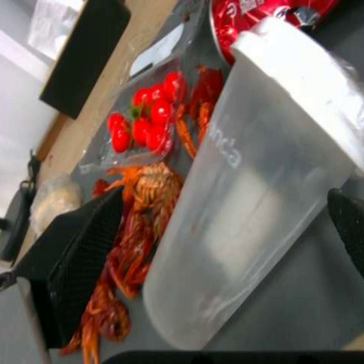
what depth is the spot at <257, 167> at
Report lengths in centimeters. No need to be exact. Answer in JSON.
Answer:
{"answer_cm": 12}
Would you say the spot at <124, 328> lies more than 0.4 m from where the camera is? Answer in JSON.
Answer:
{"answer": false}
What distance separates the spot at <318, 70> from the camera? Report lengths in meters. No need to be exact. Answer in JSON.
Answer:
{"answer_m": 0.10}
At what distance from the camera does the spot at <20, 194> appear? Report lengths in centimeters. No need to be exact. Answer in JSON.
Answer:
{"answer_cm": 65}
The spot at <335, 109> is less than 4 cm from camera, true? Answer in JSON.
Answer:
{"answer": false}
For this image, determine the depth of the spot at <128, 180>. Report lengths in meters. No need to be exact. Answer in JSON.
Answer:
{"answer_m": 0.29}
